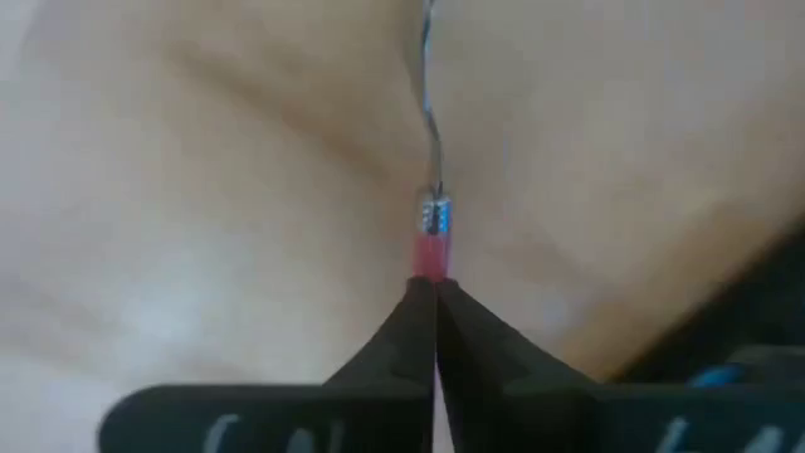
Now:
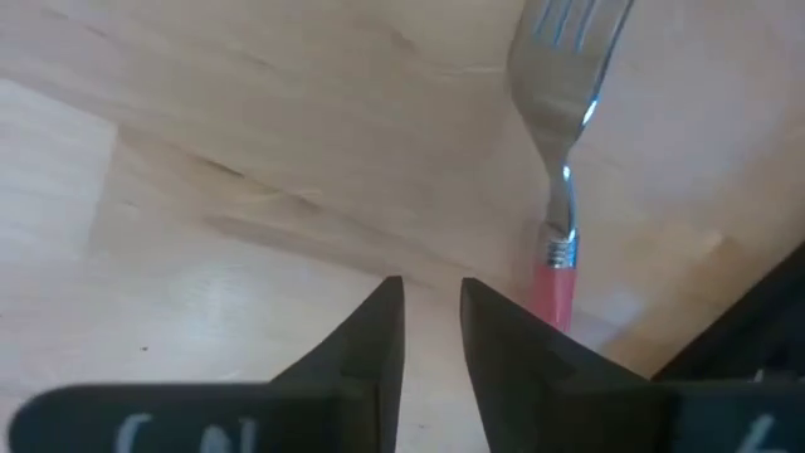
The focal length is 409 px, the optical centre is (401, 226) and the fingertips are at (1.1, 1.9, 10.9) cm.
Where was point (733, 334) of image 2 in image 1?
[723, 315]
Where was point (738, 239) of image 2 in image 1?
[742, 199]
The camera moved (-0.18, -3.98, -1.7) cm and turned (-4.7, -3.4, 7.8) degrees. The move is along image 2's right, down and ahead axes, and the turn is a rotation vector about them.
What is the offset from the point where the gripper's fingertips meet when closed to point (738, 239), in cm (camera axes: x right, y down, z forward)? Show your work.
In image 1: (742, 199)
Lens distortion: small
With the camera's turn undone = (742, 199) rotated by (4.7, 3.4, -7.8) degrees = (781, 112)
Parallax in y = 112 - 239 = -127 px
Pixels from centre = 112 - 226 = -114 px
Depth = (focal length * move down - pixels from centre * move ahead) / parallax = (409 * (-3.98) - (-114) * (-1.7)) / (-127) = (-1627.82 - 193.8) / (-127) = -1821.62 / (-127) = 14.3 cm
Right of the camera ≈ 12.0 cm
Down from the camera ≈ 0.5 cm
From the fingertips = (right, down, depth) - fingertips = (12.0, 0.5, 14.3) - (1.1, 1.9, 10.9) = (10.9, -1.4, 3.4) cm
Is that point where the fingertips would close? no
